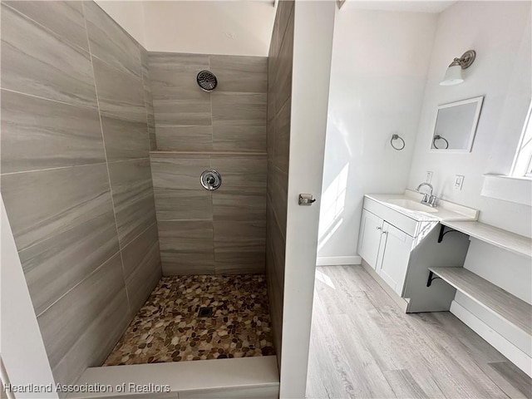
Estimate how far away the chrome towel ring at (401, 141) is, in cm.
238.7
